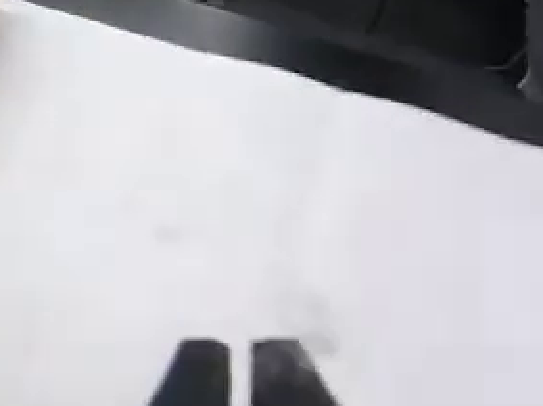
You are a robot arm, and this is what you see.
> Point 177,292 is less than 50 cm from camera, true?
Yep.
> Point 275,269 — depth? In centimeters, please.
~43.1 cm.
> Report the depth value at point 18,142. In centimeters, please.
~45.9 cm.
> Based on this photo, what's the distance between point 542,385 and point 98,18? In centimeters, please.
~32.7 cm.
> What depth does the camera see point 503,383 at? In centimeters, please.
~40.7 cm.
